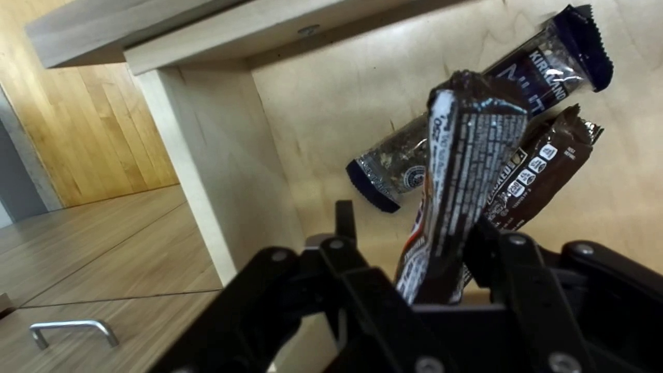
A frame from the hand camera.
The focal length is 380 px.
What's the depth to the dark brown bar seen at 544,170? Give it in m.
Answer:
Its depth is about 0.207 m.
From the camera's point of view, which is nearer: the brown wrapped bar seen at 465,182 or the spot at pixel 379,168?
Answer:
I'd say the brown wrapped bar seen at 465,182.
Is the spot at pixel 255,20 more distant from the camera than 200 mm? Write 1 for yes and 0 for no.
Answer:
0
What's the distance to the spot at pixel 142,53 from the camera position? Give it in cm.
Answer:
Somewhere near 17.2 cm.
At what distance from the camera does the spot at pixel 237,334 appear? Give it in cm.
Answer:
About 8.8 cm.
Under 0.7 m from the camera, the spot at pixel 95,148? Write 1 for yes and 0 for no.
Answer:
0
